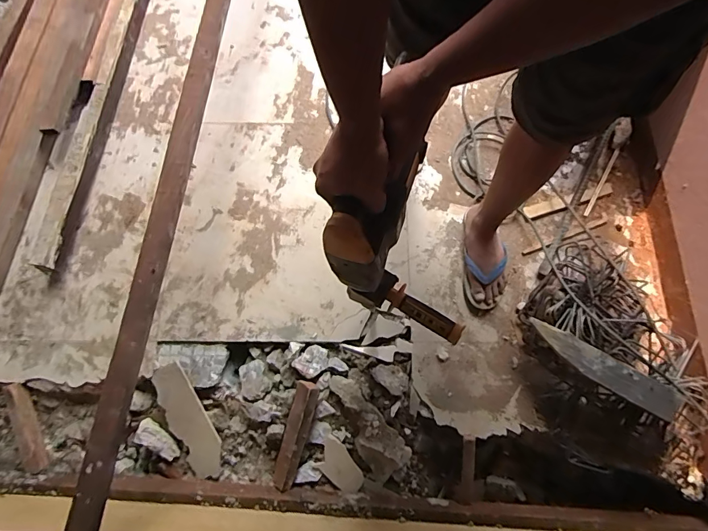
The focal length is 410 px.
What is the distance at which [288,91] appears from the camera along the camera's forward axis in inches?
47.61

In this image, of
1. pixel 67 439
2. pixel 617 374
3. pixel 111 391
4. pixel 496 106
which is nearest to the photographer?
pixel 111 391

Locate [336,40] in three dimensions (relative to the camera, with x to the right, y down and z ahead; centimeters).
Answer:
(-1.4, -17.8, 32.3)

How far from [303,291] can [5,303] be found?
72.6 centimetres

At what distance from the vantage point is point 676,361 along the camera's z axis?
82.3 cm

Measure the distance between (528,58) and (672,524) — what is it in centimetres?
107.9

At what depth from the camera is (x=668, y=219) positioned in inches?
39.65

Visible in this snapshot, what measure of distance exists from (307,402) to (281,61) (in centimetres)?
100.4

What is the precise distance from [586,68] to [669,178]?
27.44 inches

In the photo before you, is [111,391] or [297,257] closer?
[111,391]

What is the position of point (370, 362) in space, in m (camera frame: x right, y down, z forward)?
(0.038, 0.227, 0.954)

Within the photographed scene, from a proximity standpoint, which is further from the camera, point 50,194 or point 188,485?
point 50,194

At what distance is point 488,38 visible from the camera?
35.7 cm

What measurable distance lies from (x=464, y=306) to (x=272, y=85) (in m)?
0.850

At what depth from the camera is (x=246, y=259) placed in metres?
1.040

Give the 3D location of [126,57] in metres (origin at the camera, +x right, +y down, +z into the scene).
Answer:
(-0.672, -0.615, 1.206)

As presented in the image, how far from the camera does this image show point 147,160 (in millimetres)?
1134

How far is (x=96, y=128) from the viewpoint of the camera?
1097 mm

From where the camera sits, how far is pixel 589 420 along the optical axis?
88.2 cm

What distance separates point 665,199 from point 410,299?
0.794m

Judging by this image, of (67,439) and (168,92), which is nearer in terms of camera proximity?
(67,439)

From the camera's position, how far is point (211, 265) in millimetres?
1048

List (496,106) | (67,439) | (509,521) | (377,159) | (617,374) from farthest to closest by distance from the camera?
(496,106), (67,439), (509,521), (617,374), (377,159)
